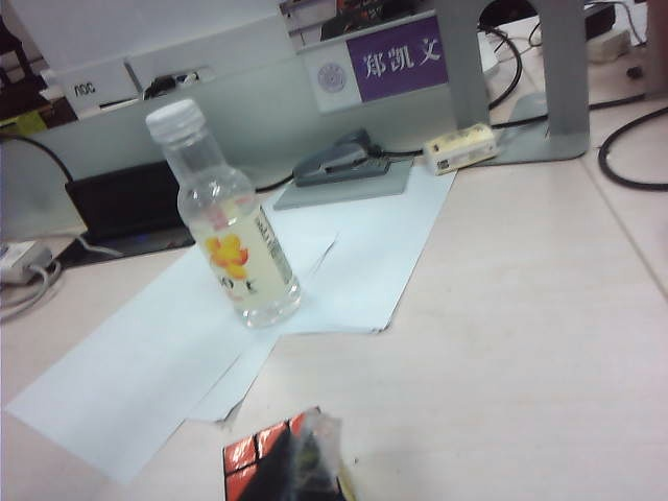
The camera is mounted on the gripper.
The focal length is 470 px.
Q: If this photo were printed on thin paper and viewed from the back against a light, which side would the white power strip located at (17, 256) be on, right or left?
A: right
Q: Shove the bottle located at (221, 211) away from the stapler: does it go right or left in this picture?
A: left
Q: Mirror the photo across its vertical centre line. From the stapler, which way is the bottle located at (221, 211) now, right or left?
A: right
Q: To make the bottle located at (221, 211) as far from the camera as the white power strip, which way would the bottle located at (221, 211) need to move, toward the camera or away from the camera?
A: away from the camera
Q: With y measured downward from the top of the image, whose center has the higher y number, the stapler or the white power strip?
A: the white power strip
